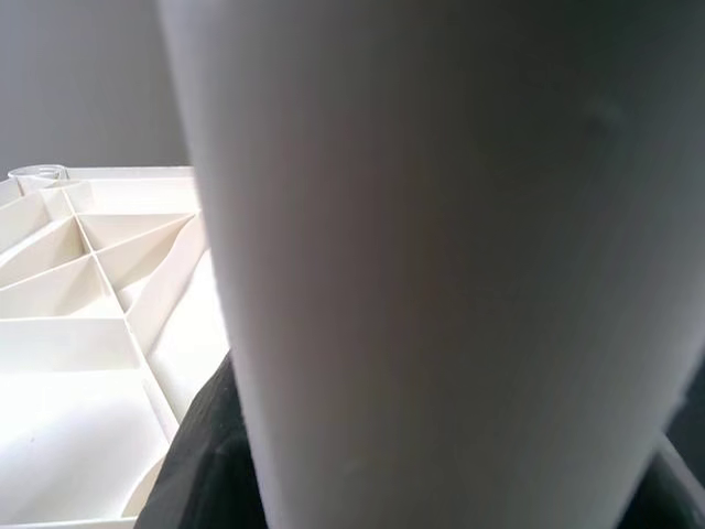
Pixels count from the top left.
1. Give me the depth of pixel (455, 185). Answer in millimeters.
43 millimeters
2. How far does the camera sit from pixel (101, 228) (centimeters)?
33.7 centimeters
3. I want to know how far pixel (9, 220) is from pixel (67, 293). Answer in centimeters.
14.0 centimeters
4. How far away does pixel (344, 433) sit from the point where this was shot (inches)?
2.2 inches
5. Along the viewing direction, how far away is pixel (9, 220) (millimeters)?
345 millimeters
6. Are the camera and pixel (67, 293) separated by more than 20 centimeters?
yes
